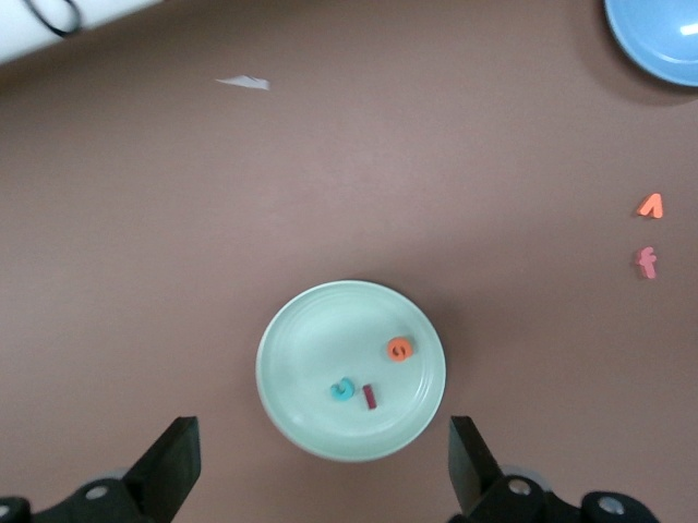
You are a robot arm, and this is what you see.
### I want to know how far pixel <537, 173> is from the camera. No need to be exact. Say it as you would aloud.
seventeen inches

### If I'm looking through this camera, how far away is pixel <360, 246>? No need to be exact. Say it as you would aloud.
eighteen inches

### Checking: how far is pixel <204, 172> from my camera right now? No need to be exact. Say it as you would aloud.
eighteen inches

### What's the spatial distance between pixel <132, 142> and pixel <360, 246>? No need to be exact. Say it as you would aloud.
eleven inches

### Check: pixel <384, 324> nearer than 13 inches to camera?
nope

